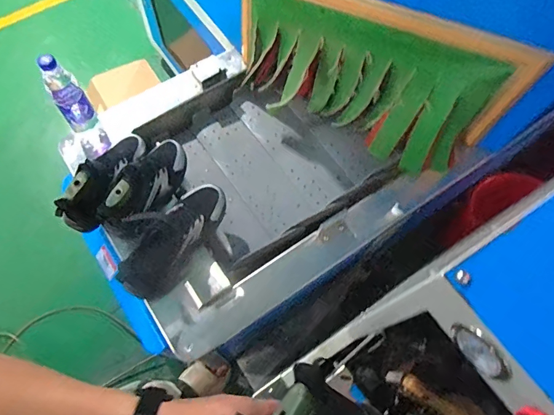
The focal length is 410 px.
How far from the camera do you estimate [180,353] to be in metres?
0.780

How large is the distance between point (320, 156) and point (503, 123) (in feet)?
1.291

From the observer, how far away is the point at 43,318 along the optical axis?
4.802ft

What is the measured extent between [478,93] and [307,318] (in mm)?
821

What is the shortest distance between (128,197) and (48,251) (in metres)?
1.261

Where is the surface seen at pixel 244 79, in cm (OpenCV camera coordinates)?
(-8.5, -32.8, 105.0)

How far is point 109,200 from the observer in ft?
2.544

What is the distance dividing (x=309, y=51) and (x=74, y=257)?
147.5 cm

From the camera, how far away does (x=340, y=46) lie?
871 millimetres

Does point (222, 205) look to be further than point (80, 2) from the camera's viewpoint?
No

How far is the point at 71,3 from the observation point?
1.998 meters

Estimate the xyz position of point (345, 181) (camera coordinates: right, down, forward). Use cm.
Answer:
(16.4, -6.3, 99.5)

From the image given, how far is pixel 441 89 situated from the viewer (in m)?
0.851

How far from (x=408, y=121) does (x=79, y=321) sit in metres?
1.307

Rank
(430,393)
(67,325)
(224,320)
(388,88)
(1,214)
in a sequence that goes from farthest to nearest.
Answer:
(1,214) > (67,325) > (388,88) > (224,320) > (430,393)

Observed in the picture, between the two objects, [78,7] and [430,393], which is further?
[78,7]

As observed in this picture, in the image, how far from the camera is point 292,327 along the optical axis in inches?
52.10

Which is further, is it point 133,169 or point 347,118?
point 347,118

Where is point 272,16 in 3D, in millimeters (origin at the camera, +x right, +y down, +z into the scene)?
(-10, -412, 888)

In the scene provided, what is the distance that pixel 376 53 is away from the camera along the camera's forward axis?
849mm

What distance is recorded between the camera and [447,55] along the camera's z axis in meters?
0.809

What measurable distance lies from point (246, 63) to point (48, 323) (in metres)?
1.166

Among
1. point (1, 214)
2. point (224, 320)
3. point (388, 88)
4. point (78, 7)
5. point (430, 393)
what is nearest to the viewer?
point (430, 393)
